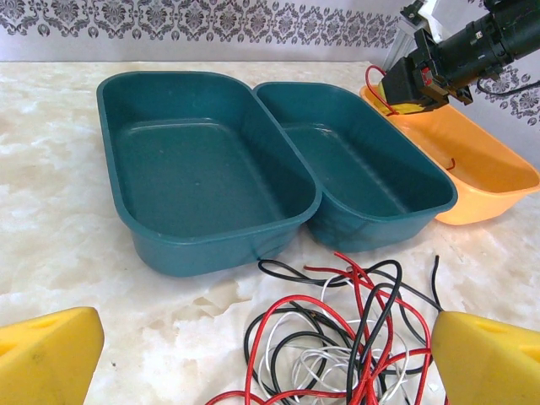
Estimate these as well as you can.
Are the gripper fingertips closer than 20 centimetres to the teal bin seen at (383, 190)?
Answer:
No
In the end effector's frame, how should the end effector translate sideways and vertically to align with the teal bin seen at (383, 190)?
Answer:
Right 14.6 centimetres, down 9.3 centimetres
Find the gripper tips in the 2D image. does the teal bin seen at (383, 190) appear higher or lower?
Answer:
Higher
